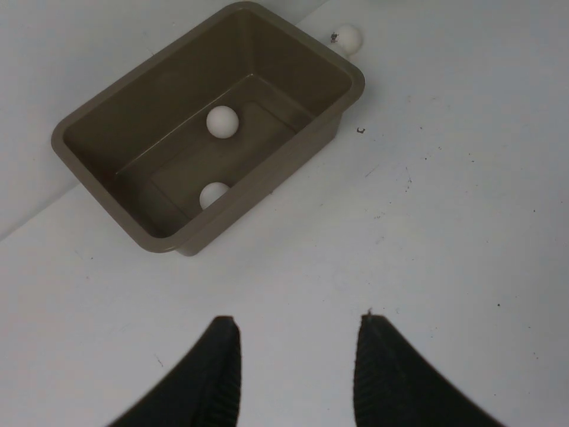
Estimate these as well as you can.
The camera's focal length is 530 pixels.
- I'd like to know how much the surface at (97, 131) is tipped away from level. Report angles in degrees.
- 83 deg
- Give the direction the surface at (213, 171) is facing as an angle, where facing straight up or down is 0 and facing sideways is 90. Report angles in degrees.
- 0 deg
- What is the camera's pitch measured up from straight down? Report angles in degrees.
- 32 deg
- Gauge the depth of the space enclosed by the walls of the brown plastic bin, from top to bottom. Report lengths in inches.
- 3.7in
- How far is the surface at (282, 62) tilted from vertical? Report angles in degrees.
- 9 deg
